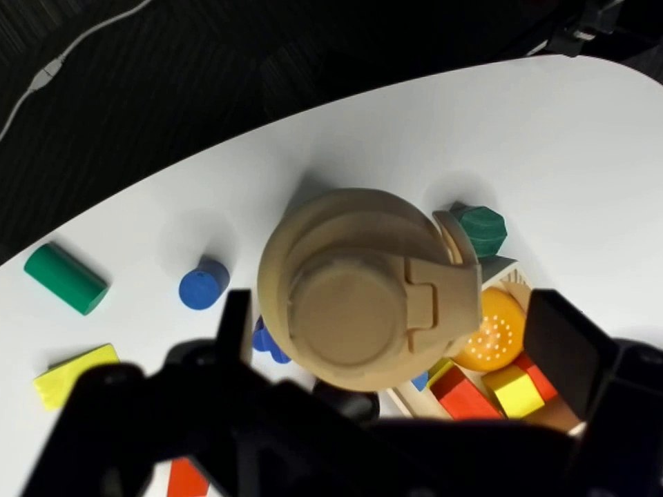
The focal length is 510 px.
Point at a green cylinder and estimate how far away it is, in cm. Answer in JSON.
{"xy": [56, 270], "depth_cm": 40.4}
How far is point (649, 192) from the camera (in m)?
0.421
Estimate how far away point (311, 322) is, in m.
0.158
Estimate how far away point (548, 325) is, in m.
0.146
